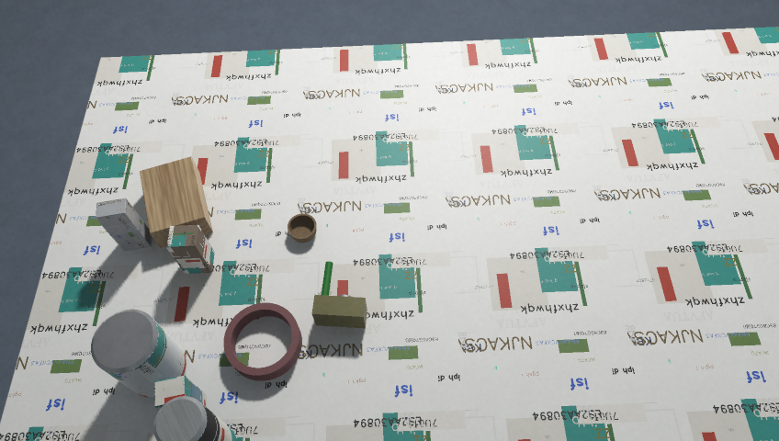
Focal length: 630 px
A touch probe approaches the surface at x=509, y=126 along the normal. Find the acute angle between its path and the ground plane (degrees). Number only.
90
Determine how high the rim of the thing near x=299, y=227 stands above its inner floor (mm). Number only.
13
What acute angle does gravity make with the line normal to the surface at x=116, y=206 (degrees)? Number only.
0
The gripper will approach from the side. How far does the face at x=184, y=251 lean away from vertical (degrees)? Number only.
1
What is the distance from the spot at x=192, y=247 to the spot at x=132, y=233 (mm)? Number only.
110
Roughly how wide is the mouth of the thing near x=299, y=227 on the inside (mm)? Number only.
35
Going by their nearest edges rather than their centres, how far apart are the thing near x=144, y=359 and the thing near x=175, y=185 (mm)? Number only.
137
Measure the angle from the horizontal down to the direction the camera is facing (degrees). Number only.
60
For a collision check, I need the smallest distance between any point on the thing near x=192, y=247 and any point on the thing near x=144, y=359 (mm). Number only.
95
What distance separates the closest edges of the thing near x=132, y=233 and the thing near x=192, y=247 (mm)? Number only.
55
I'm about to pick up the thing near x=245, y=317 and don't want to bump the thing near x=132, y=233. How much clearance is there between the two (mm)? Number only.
179
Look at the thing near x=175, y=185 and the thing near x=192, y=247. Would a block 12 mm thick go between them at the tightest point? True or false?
true
